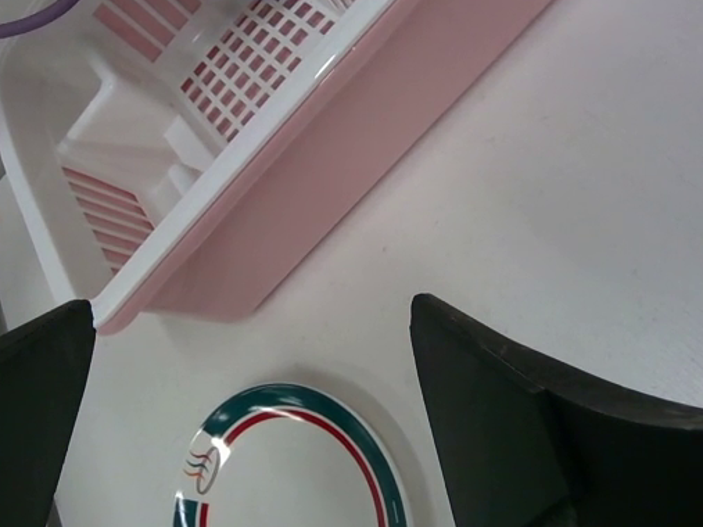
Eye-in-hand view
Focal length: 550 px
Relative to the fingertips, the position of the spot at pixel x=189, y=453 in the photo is lower.
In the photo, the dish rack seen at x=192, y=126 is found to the left of the gripper.
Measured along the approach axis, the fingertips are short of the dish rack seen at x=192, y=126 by 29.7 centimetres.
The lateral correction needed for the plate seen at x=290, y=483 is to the right.
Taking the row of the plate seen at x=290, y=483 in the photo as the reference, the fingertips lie above it.
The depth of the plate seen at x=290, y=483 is 35.8 centimetres.
